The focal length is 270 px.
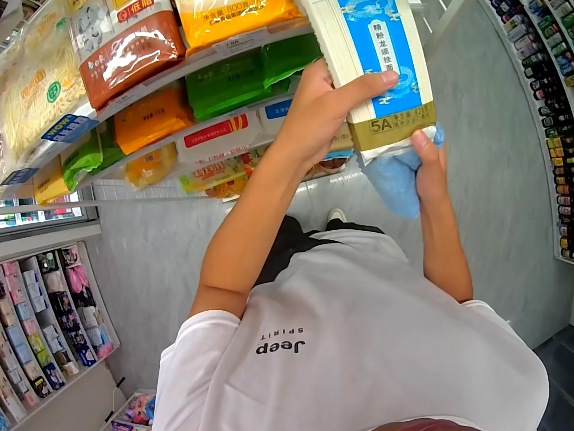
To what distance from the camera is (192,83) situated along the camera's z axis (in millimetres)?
348

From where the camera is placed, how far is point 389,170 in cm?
29.1

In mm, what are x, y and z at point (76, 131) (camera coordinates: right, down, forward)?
(-264, -110, 257)

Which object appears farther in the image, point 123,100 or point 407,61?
point 123,100

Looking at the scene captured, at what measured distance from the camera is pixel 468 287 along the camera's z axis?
368 millimetres

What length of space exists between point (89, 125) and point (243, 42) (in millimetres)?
212

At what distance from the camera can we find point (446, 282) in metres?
0.357

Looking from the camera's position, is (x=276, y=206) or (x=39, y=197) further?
(x=39, y=197)

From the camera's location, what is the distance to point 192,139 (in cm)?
65.6

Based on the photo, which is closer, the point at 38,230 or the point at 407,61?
the point at 407,61

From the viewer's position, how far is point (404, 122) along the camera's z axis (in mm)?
231

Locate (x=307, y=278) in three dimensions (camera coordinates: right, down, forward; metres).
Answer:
(0.030, 0.093, 0.395)

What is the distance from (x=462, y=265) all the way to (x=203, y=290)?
1.275ft

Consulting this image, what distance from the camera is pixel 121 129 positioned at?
0.361 m

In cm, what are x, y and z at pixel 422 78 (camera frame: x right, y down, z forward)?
(12.5, -12.8, 20.8)

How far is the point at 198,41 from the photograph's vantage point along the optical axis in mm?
207

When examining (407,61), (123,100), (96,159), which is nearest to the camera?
(407,61)

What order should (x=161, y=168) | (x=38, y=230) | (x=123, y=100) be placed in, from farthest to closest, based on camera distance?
(x=38, y=230), (x=161, y=168), (x=123, y=100)

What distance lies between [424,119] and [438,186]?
0.276ft

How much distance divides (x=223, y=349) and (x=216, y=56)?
0.995 feet

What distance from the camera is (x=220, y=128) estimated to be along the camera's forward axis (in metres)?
0.652

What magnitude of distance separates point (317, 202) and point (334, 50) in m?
1.344

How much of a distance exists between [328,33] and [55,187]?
512 mm
